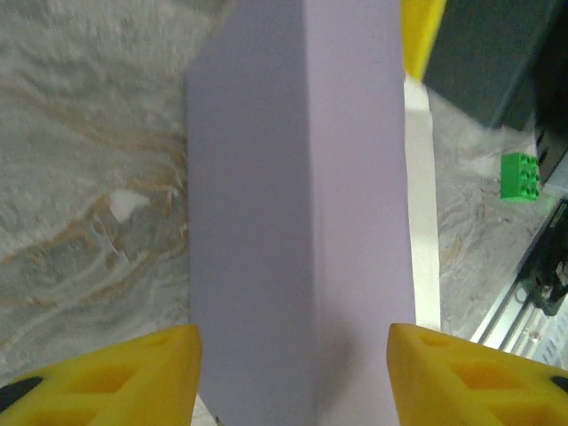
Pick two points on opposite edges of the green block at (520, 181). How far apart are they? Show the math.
True size ≈ 5.0 cm
Edge pixels: (520, 153), (520, 201)
Size in the image = 201 - 153 = 48 px
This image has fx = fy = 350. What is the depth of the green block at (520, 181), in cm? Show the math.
Distance = focal length * true size / size in the image = 350 * 5.0 / 48 = 36.5 cm
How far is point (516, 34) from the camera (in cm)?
11.1
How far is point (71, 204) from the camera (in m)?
0.193
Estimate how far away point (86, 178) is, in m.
0.197
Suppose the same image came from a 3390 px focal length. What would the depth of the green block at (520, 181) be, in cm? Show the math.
Distance = focal length * true size / size in the image = 3390 * 5.0 / 48 = 353.1 cm
